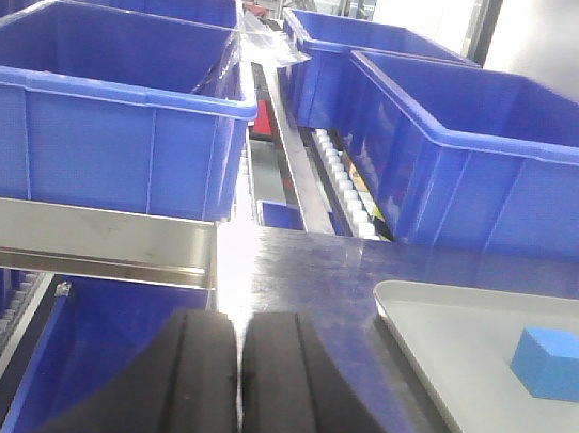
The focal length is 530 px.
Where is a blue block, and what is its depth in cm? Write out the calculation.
Pixel: (546, 363)
Edges: (544, 329), (544, 398)
Apparent size = 398 - 329 = 69 px
Physical size ≈ 4.8 cm
Depth = focal length · physical size / apparent size = 530 · 4.8 / 69 = 36.9 cm
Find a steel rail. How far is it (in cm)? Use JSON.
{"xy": [57, 240], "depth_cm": 62.9}
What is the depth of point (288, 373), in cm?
9.1
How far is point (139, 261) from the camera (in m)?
0.644
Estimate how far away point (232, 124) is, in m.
0.568
